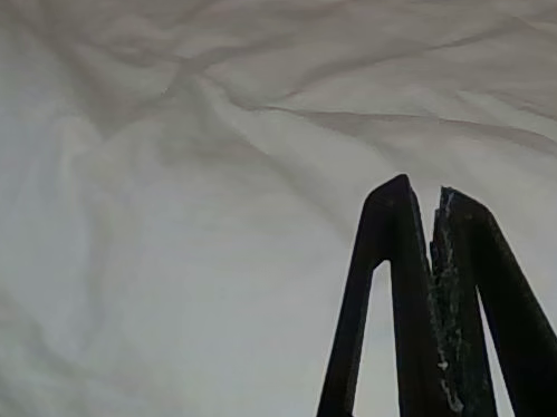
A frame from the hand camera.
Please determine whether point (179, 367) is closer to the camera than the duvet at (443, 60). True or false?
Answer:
True
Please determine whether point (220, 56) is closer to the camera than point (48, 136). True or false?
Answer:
False
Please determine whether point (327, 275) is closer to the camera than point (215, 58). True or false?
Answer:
True
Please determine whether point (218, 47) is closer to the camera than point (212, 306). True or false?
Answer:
False
